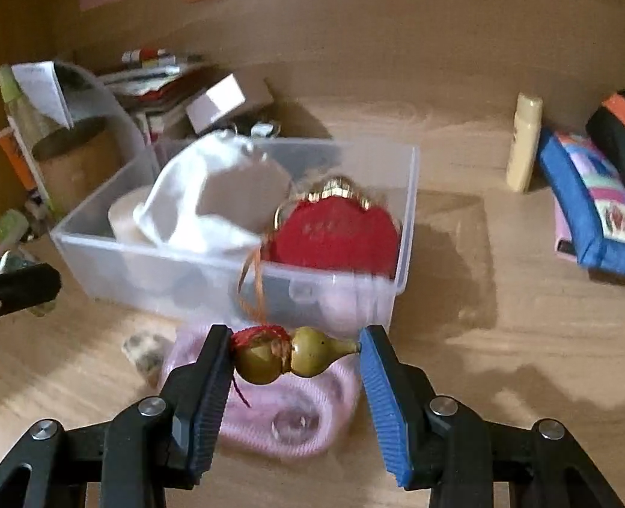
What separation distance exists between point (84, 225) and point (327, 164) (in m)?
0.212

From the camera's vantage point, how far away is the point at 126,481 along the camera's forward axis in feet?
0.159

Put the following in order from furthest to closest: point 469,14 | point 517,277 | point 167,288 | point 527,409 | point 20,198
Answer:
point 20,198
point 469,14
point 517,277
point 167,288
point 527,409

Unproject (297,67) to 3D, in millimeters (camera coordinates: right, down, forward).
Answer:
(-15, -208, 378)

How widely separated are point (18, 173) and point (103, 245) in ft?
1.106

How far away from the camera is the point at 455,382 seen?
0.670 ft

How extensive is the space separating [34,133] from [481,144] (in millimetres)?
515

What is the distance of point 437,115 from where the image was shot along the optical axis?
1.217 ft

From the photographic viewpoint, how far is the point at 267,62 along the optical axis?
1.249 ft

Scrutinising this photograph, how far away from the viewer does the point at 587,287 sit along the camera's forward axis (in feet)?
0.790

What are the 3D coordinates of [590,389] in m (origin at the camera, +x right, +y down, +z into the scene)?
(0.181, 0.088, 0.178)

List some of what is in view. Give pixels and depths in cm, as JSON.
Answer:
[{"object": "small cream bottle", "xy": [523, 142], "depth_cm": 30.9}, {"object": "blue pouch", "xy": [606, 217], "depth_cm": 21.2}, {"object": "wooden worktop", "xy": [510, 386], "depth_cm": 19.5}, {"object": "little green gourd charm", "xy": [294, 356], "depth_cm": 11.7}]

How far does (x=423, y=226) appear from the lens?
1.052 ft

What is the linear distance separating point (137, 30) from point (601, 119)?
54.3 cm

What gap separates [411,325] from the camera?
24.2cm

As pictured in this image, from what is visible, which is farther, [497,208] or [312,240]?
[497,208]

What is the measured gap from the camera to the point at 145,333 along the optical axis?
243mm

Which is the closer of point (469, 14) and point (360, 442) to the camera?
point (360, 442)
